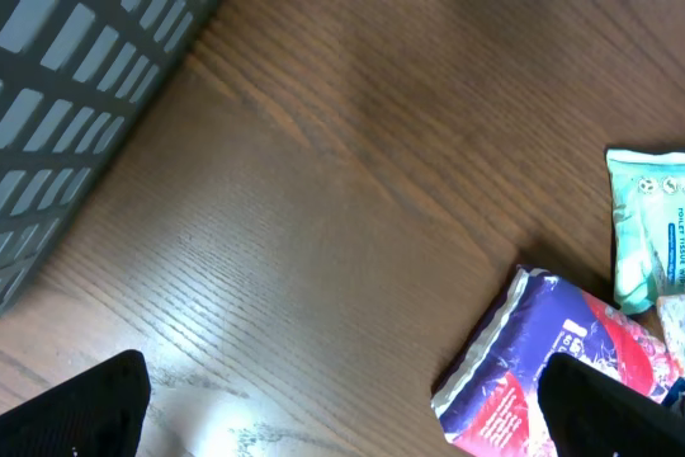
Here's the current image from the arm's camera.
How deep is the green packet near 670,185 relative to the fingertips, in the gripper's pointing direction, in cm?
About 20.6 cm.

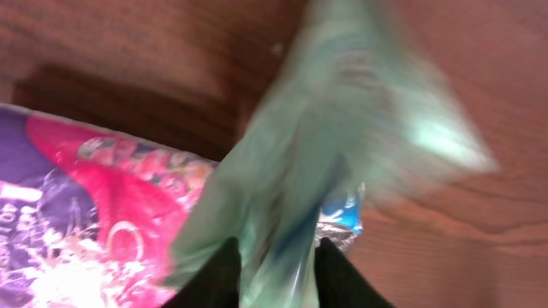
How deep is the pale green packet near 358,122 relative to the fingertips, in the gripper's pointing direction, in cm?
About 12.0 cm.

